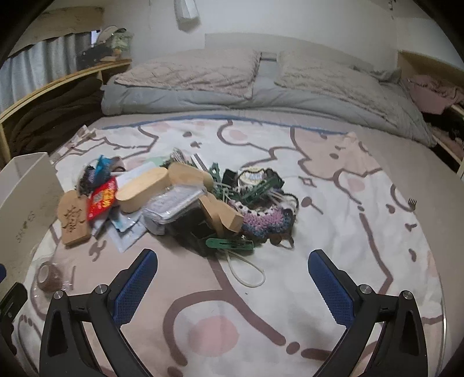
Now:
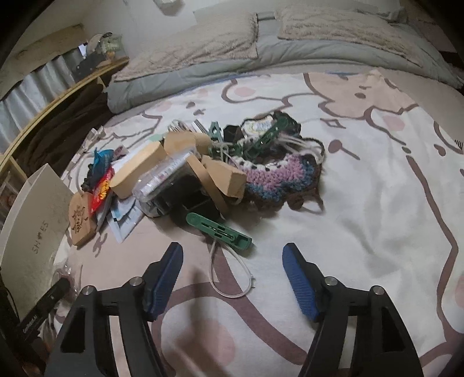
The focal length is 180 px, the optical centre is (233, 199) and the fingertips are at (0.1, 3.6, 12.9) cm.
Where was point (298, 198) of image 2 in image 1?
[277, 237]
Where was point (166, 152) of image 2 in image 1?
[170, 180]
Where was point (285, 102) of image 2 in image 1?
[271, 154]
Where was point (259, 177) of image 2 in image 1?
[252, 220]
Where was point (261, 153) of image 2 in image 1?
[254, 201]
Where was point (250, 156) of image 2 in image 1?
[247, 203]
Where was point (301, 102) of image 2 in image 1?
[284, 157]
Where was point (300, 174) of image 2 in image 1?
[280, 221]
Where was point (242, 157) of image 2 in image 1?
[240, 202]
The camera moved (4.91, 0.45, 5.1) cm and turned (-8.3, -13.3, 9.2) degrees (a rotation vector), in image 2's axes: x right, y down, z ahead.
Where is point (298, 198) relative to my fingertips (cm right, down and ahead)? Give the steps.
Match in image 1: (277, 237)
Lens distortion: small
Corrected for the turn = (277, 237) rotated by (8.3, 13.3, -9.2) degrees = (327, 201)
Parallax in x = 327 - 298 = 29 px
Pixels from centre = 327 - 233 = 94 px
Depth = (focal length * move right - pixels from centre * move ahead) / parallax = (180 * 4.91 - 94 * 5.1) / 29 = (883.8 - 479.4) / 29 = 404.4 / 29 = 13.9 cm
Right of the camera: about 5.3 cm
Down from the camera: about -0.1 cm
From the fingertips = (right, down, depth) - fingertips = (5.3, -0.1, 13.9) - (0.1, 3.6, 12.9) = (5.2, -3.7, 1.0) cm
Between the fingers? no
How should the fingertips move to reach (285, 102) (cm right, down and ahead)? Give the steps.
Match in image 1: (271, 154)
Lens distortion: too large to triangulate
Estimated depth: about 26.5 cm
Right of the camera: about 8.9 cm
Down from the camera: about -16.7 cm
From the fingertips = (right, down, depth) - fingertips = (8.9, -16.7, 26.5) - (0.1, 3.6, 12.9) = (8.8, -20.3, 13.6) cm
Between the fingers? no
